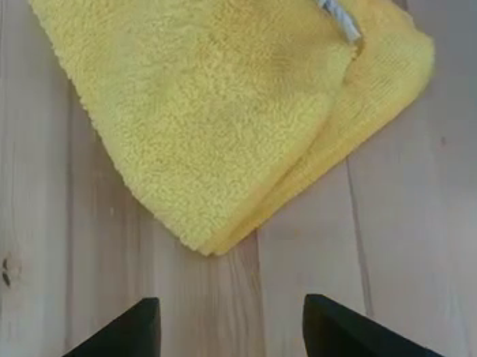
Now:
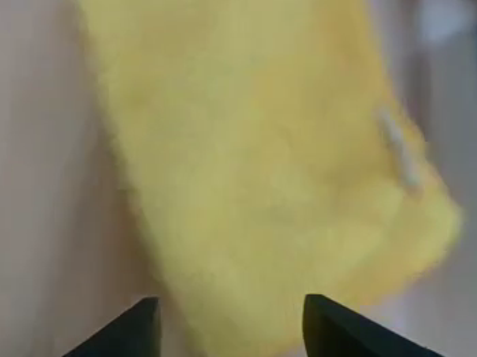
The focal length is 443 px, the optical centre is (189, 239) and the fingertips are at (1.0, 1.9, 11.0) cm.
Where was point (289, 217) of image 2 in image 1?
[234, 116]
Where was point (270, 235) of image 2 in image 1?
[219, 131]
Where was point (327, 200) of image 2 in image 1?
[268, 88]
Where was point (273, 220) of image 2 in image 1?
[220, 118]
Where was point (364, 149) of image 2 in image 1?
[299, 21]
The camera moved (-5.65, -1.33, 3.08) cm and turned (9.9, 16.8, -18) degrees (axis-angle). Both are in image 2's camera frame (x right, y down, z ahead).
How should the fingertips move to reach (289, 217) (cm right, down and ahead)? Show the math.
In image 1: (234, 116)
Lens distortion: small
With the camera's turn undone = (234, 116) rotated by (-9.9, -16.8, 18) degrees = (129, 194)
Shift in x = 129 - 289 = -160 px
Pixels from centre = 129 - 189 = -60 px
Depth = (focal length * move right - pixels from centre * move ahead) / shift = (443 * (-5.65) - (-60) * 3.08) / (-160) = (-2502.95 - (-184.8)) / (-160) = -2318.15 / (-160) = 14.5 cm
Right of the camera = (x - centre x) * depth / focal length = (289 - 189) * 14.5 / 443 = 3.3 cm
Down from the camera = (y - centre y) * depth / focal length = (217 - 239) * 14.5 / 443 = -0.7 cm
From the fingertips = (right, down, depth) - fingertips = (3.3, -0.7, 14.5) - (1.0, 1.9, 11.0) = (2.3, -2.6, 3.5) cm
Is that point where the fingertips would close? no
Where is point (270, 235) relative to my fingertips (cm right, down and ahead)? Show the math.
In image 1: (219, 131)
Lens distortion: small
With the camera's turn undone = (219, 131) rotated by (-9.9, -16.8, 18) degrees = (110, 202)
Shift in x = 110 - 270 = -160 px
Pixels from centre = 110 - 189 = -79 px
Depth = (focal length * move right - pixels from centre * move ahead) / shift = (443 * (-5.65) - (-79) * 3.08) / (-160) = (-2502.95 - (-243.32)) / (-160) = -2259.63 / (-160) = 14.1 cm
Right of the camera = (x - centre x) * depth / focal length = (270 - 189) * 14.1 / 443 = 2.6 cm
Down from the camera = (y - centre y) * depth / focal length = (235 - 239) * 14.1 / 443 = -0.1 cm
From the fingertips = (right, down, depth) - fingertips = (2.6, -0.1, 14.1) - (1.0, 1.9, 11.0) = (1.6, -2.0, 3.1) cm
Is that point where the fingertips would close? no
